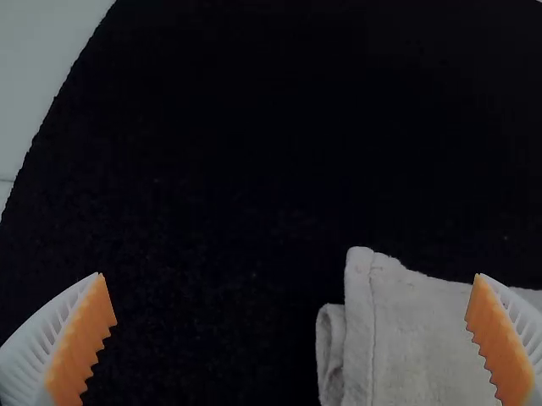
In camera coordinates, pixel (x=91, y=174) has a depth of 25.4 cm.
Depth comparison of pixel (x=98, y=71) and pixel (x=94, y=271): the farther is pixel (x=98, y=71).
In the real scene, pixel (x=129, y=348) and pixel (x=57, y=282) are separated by 5.4 cm, point to point.
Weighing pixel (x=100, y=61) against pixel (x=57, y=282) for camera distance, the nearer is pixel (x=57, y=282).
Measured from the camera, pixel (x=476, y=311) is 12.0 cm away.
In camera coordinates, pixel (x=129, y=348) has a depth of 20.2 cm.
